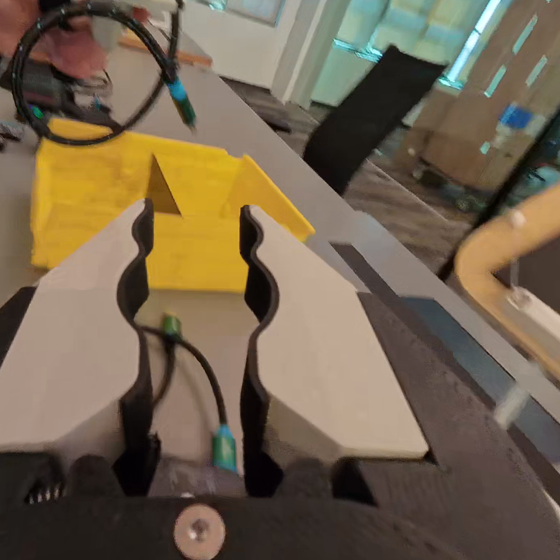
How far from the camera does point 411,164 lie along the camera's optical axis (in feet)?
14.197

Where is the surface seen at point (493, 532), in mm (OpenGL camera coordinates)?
(26, -32, -63)

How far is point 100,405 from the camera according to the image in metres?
0.065

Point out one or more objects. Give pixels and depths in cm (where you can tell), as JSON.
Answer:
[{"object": "yellow block", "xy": [109, 212]}, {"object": "thin green-tipped cable", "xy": [222, 449]}, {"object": "small dark switch", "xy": [184, 478], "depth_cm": 27.1}]

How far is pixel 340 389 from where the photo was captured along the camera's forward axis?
0.077 metres

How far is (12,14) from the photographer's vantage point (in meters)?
0.256

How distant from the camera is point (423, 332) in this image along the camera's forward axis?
2.000 feet

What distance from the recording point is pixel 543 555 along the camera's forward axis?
0.204 feet

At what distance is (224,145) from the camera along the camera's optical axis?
96.1 centimetres

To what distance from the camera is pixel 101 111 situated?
0.786m
